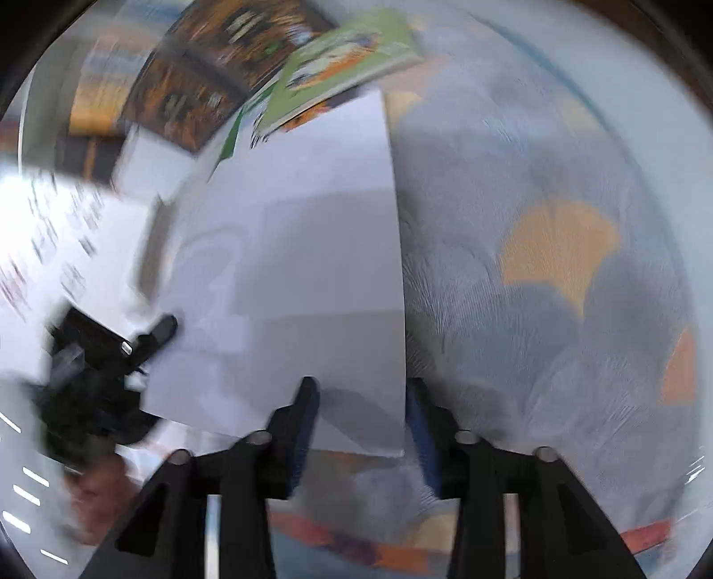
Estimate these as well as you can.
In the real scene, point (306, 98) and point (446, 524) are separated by 13.6 inches, point to point.
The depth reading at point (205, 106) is 13.9 inches.
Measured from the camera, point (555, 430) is 3.5 inches away.
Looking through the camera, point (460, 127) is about 5.0 inches away.
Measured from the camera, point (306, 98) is 8.0 inches away.
